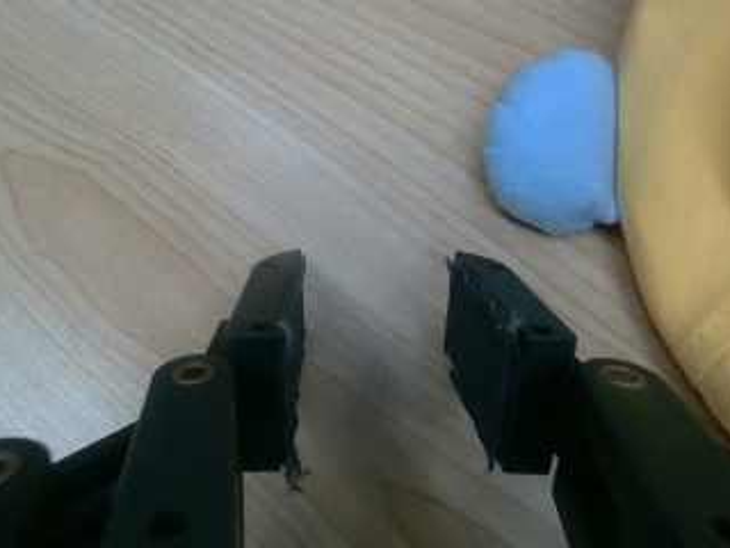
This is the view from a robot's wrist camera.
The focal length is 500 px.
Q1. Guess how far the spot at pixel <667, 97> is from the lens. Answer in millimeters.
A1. 121mm from the camera.

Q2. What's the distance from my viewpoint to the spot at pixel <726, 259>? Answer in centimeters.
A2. The depth is 11.5cm.

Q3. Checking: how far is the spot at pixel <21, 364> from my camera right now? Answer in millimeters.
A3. Estimated at 105mm.

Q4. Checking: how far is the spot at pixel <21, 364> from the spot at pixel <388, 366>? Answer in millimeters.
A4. ~82mm

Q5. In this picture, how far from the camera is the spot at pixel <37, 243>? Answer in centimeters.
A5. The depth is 11.7cm.

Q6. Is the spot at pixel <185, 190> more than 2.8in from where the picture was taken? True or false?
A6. true

